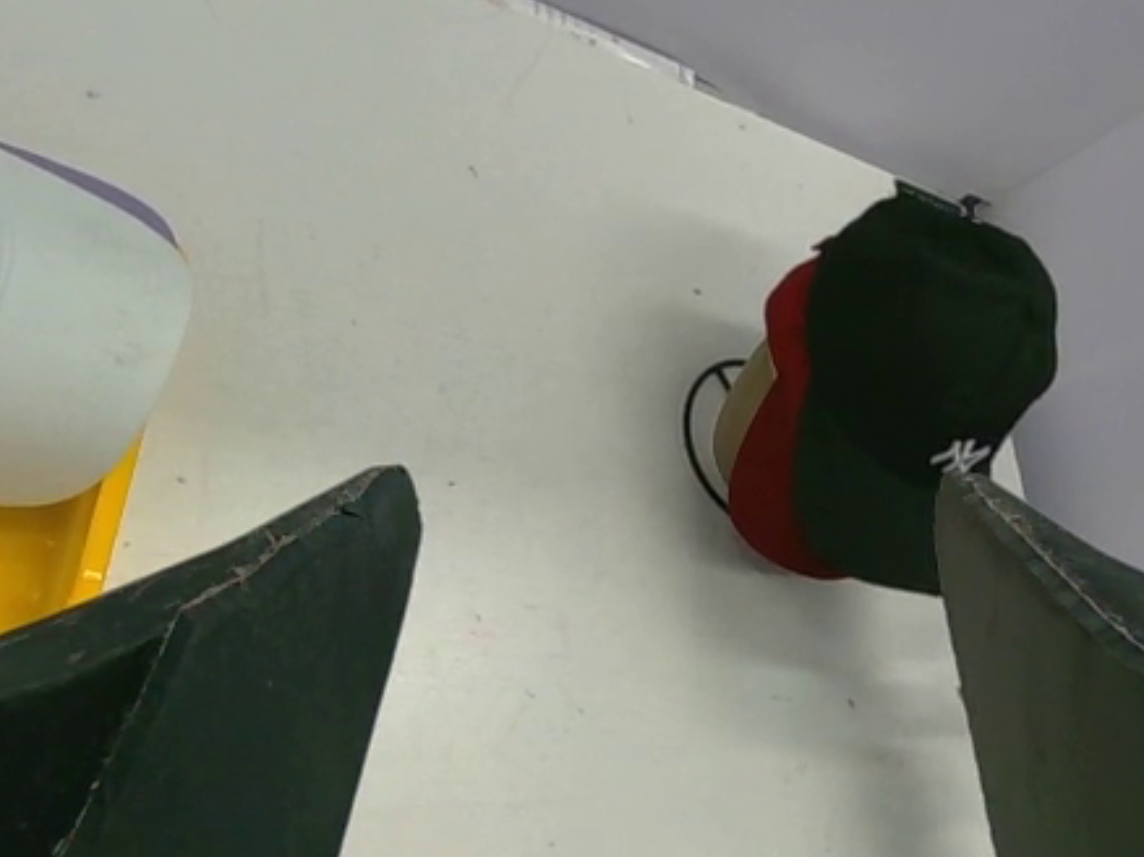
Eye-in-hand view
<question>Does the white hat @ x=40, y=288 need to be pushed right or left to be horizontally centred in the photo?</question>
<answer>right</answer>
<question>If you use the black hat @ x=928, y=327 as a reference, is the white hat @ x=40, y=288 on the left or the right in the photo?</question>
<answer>left</answer>
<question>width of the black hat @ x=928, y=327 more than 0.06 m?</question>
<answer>yep</answer>
